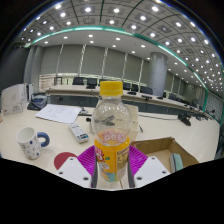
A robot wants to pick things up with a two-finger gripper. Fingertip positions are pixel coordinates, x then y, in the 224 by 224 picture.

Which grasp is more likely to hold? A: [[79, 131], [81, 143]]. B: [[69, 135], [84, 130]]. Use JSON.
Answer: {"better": "B", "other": "finger_hits_object"}

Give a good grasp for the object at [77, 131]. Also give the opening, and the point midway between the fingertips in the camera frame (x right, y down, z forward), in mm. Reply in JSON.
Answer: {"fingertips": [[68, 135], [84, 129]], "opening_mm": 86, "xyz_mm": [-158, 92, 361]}

